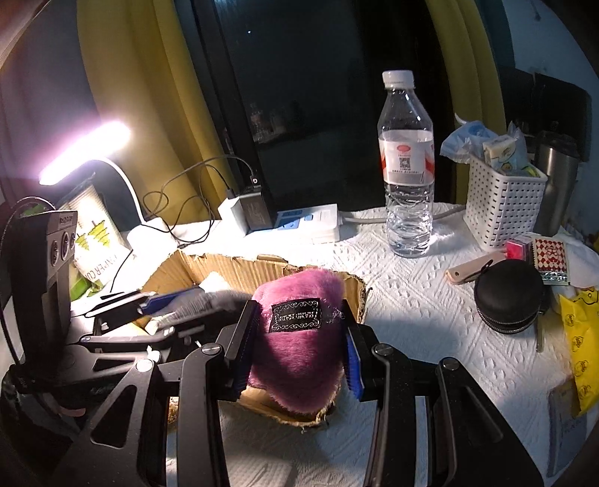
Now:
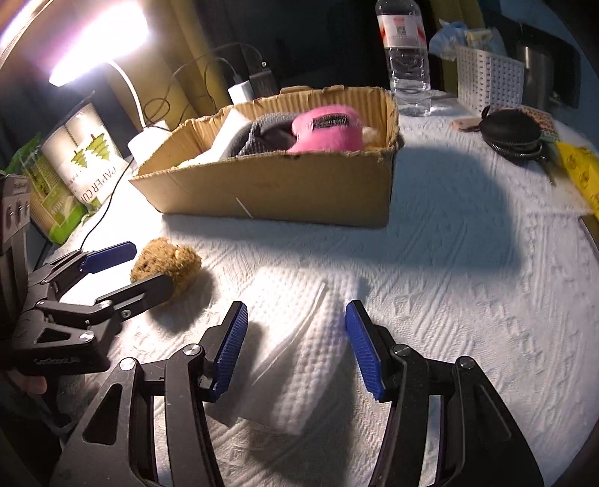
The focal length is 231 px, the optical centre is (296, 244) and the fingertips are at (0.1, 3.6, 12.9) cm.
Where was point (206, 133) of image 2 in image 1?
[195, 269]
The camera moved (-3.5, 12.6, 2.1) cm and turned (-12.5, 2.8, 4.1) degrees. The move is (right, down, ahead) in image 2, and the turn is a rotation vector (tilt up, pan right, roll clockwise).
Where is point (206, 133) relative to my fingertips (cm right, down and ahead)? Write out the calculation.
In image 1: (195, 269)
Lens distortion: too large to triangulate
Depth ~ 26.9 cm
Right of the camera ~ -12.2 cm
Down from the camera ~ -15.0 cm
From the fingertips = (right, down, depth) - fingertips = (-12.2, -15.0, 26.9) - (0.1, 3.6, 12.9) = (-12.3, -18.6, 14.0) cm
Between the fingers? no
